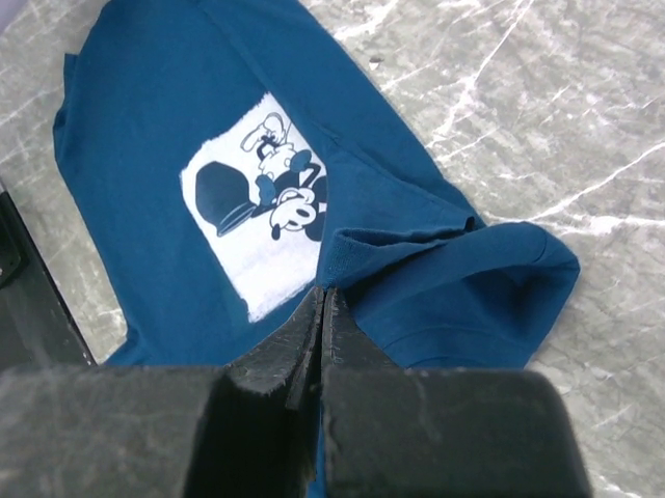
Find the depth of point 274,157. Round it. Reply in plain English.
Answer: It's 15 inches away.
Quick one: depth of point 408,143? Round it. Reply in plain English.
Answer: About 13 inches from the camera.
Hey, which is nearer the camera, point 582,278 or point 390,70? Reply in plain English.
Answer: Looks like point 582,278.
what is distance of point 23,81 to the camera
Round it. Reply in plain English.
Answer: 22 inches, roughly.
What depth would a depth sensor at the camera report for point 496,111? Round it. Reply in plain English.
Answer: I'd say 13 inches.
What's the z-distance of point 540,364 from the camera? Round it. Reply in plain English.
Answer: Looks like 11 inches.
